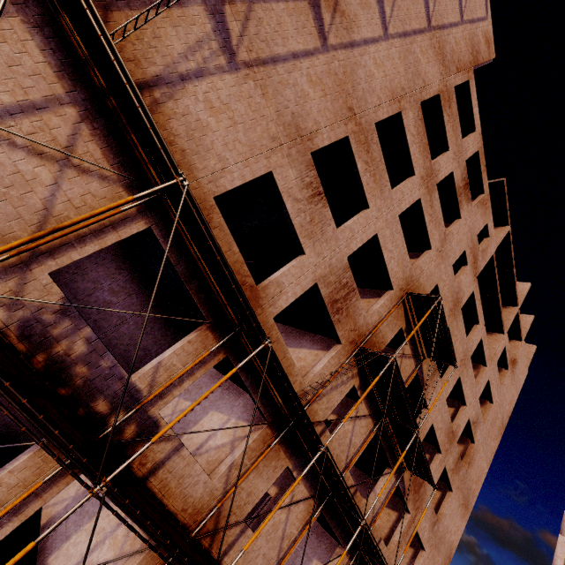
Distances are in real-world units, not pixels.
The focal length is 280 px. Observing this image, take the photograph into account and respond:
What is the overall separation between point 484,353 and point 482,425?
18.4ft

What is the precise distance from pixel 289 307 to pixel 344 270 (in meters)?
3.83

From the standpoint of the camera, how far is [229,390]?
1206 cm

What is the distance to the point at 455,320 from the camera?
1736cm

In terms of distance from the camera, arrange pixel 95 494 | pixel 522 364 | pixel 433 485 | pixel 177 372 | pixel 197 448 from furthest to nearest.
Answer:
pixel 522 364
pixel 433 485
pixel 197 448
pixel 177 372
pixel 95 494

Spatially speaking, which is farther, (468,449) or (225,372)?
(468,449)

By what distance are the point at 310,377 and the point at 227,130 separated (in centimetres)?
838

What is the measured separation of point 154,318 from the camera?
47.3ft

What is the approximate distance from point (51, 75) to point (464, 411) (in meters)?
25.1

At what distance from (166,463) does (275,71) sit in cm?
1141

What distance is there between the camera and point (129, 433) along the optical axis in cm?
668

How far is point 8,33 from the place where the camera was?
16.7 ft

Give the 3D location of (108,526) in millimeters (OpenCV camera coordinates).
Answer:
(-5333, 7466, 8641)

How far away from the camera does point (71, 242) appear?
5801 millimetres

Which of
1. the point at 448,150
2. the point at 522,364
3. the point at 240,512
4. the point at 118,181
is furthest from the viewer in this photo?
the point at 522,364

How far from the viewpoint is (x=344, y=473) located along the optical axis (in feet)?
37.0

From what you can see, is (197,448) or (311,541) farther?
(311,541)

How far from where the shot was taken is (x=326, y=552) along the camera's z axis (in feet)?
51.8

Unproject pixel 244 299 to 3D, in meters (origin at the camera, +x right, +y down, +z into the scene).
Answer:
(-0.85, 0.39, 6.37)

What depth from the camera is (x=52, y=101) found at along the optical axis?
550cm

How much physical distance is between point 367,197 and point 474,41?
46.4ft

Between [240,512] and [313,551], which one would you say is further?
[313,551]

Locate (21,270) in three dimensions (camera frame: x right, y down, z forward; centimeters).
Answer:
(-496, -23, 538)
